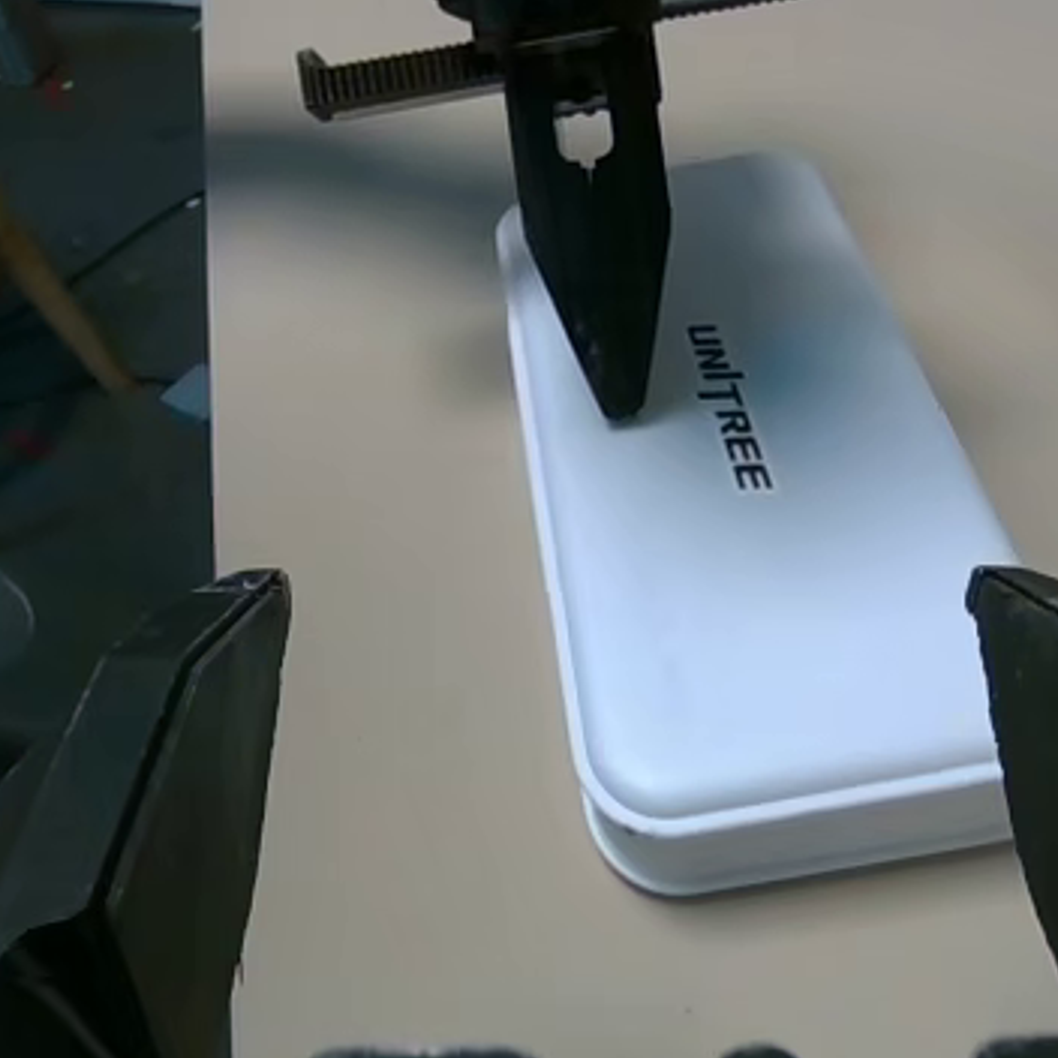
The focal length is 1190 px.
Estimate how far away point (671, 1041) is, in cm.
19.0
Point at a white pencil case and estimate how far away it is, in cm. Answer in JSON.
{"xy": [782, 695], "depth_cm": 20.7}
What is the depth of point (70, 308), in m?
1.545
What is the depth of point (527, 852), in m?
0.216
